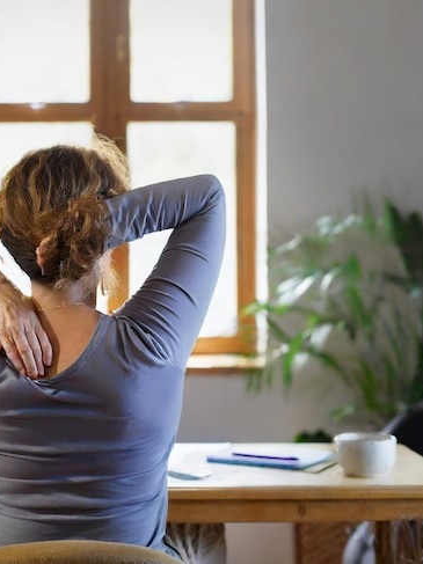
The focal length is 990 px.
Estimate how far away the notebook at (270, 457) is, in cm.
222.9
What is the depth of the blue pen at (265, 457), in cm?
220.9
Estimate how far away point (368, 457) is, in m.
2.04
